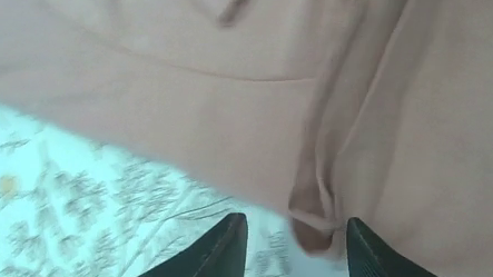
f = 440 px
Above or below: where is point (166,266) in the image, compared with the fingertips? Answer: Below.
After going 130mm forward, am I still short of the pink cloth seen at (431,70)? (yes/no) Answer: No.
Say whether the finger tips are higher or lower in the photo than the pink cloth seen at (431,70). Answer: Lower.
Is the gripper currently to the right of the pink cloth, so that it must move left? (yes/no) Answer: No.
